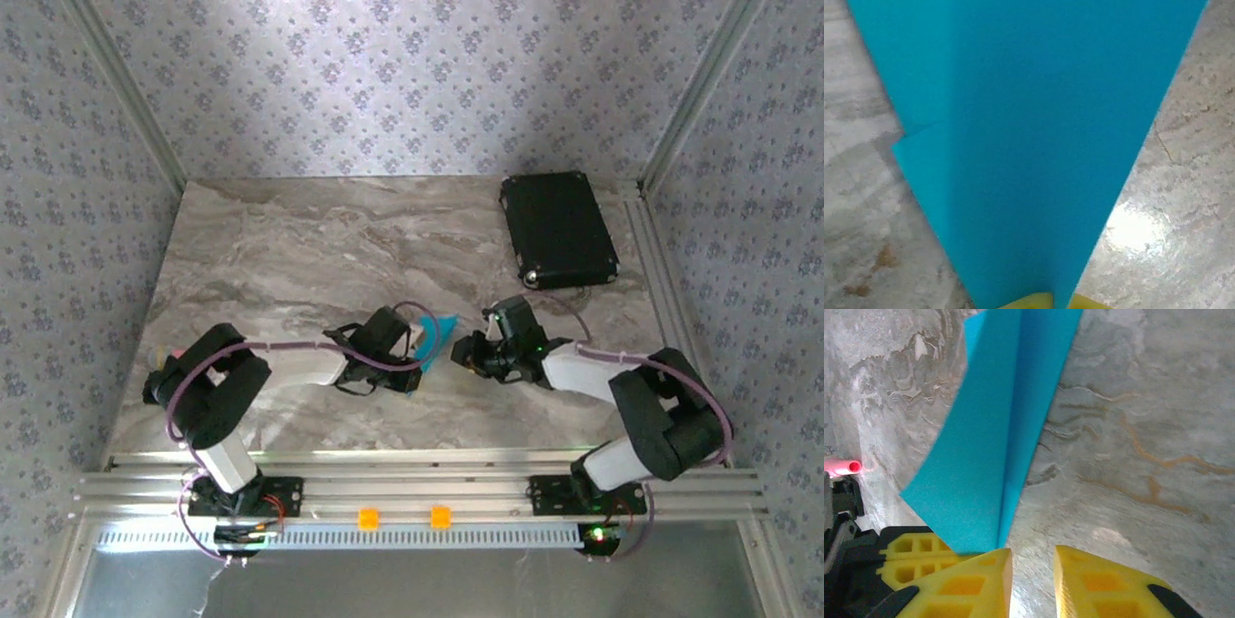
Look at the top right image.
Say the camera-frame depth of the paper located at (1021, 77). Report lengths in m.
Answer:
0.081 m from the camera.
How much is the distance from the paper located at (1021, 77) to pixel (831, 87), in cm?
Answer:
Approximately 3.6 cm.
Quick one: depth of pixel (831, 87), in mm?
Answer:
Roughly 76 mm.
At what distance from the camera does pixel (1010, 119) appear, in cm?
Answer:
Depth: 8.2 cm.
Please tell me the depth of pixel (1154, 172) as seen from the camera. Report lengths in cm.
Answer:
It's 10.5 cm away.
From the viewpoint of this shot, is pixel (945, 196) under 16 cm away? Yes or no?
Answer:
Yes.
